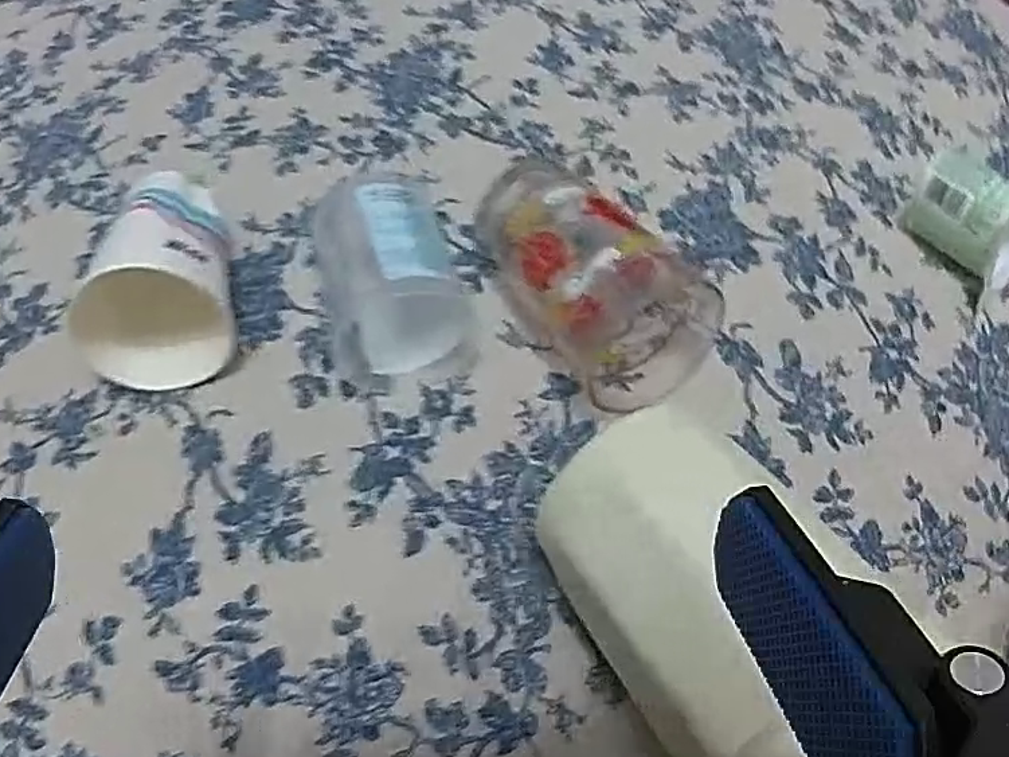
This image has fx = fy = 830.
**Question:** Quick check: the white paper cup located at <153, 322> wider than 4 inches? True or false?
**Answer:** false

**Question:** Depth estimate for the white paper cup located at <153, 322>, please. [inches]
**Answer:** around 13.1 inches

**Question:** longest dimension the white paper cup located at <153, 322>
[inches]
**Answer:** around 3.7 inches

